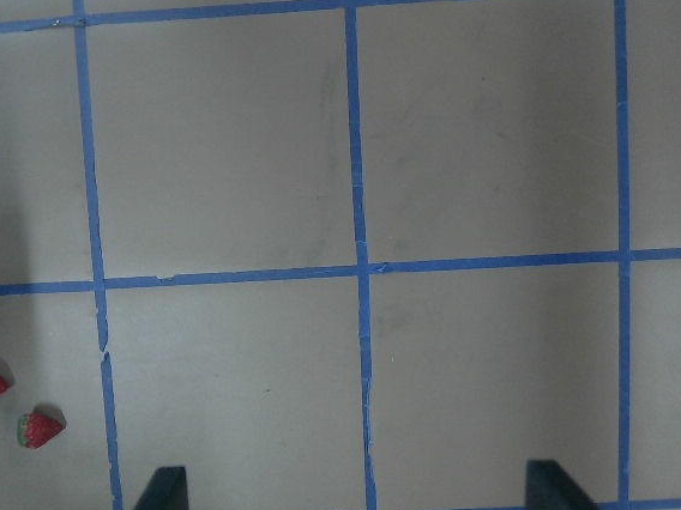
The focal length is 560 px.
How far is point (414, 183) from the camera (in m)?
0.504
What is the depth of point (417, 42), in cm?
49.2
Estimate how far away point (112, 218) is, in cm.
51.2
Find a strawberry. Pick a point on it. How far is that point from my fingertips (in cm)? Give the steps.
Where the fingertips would meet: pixel (353, 477), depth ≈ 16.0 cm
Strawberry: pixel (36, 430), depth ≈ 50.7 cm
Ahead = object depth - fingertip depth = 50.7 - 16.0 = 34.7 cm
Right of the fingertips ≈ -26.3 cm
Down from the fingertips ≈ 8.2 cm
Straight-line distance = sqrt(ahead^2 + right^2 + down^2) = sqrt(34.7^2 + (-26.3)^2 + 8.2^2) = 44.3 cm
